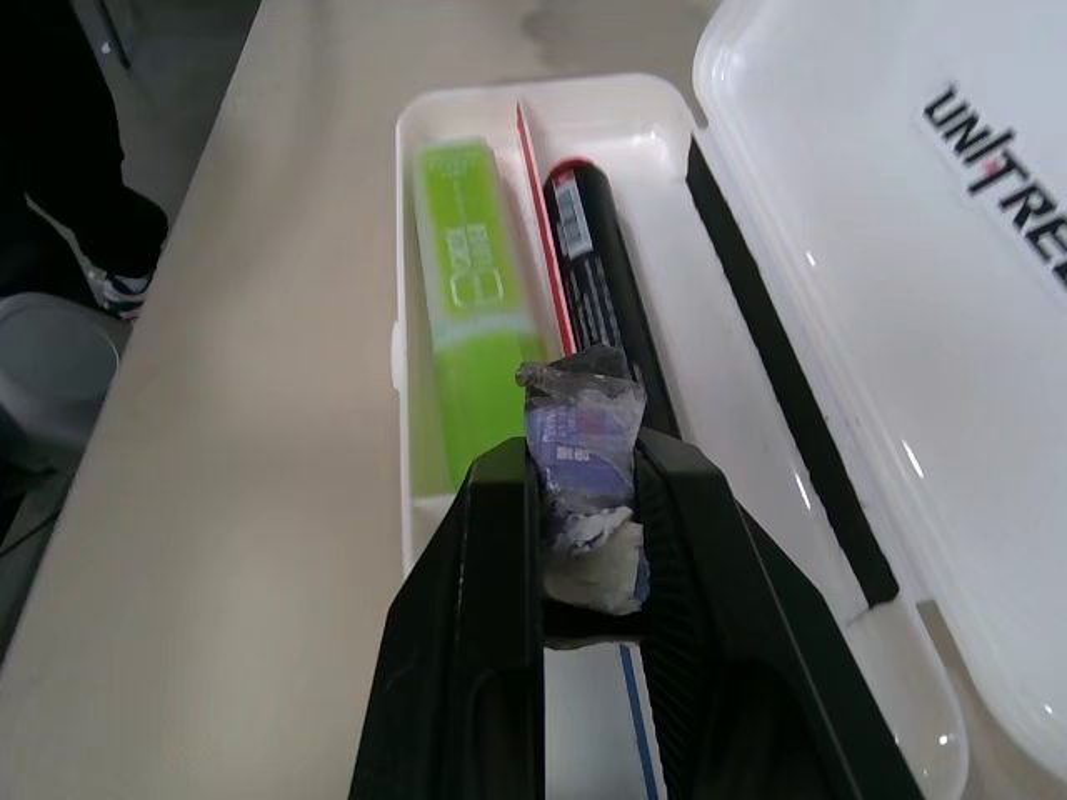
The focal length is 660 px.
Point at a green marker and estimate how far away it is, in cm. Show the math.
Position in the image: (484, 329)
Edges: (428, 317), (526, 305)
Size in pixels = sqrt((526 - 428)**2 + (317 - 305)**2) = 99 px
Real size ~ 2.4 cm
Depth = focal length * real size / size in pixels = 660 * 2.4 / 99 = 16.0 cm
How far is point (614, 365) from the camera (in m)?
0.096
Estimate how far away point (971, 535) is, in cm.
12.5
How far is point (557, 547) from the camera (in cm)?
7.9
